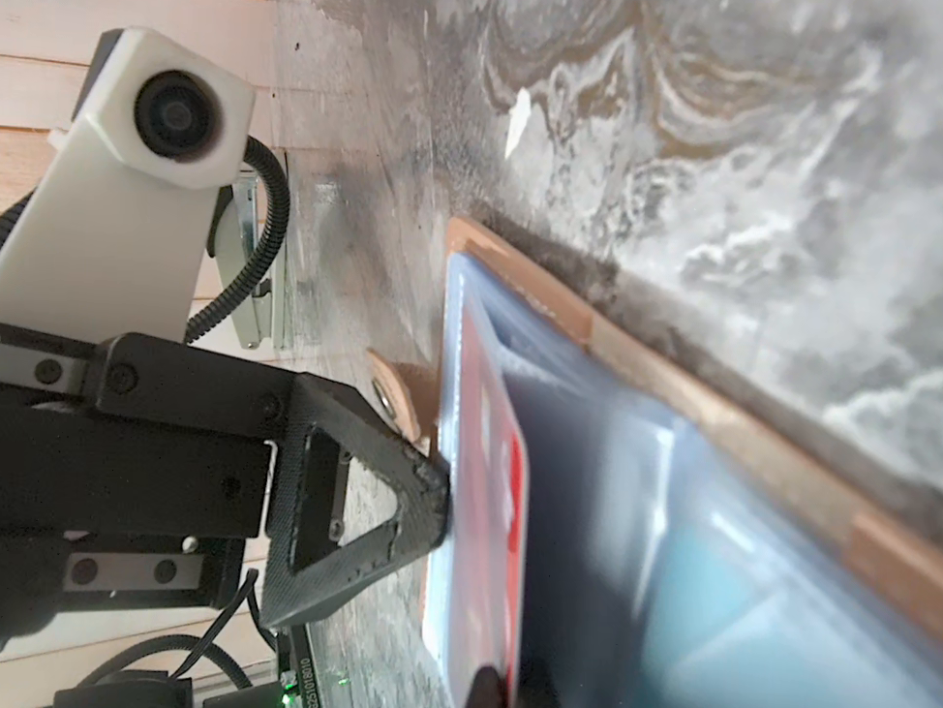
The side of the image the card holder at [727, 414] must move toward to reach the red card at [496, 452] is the left.
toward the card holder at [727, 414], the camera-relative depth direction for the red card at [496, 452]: closer
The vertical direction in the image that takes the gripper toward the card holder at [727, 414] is up.
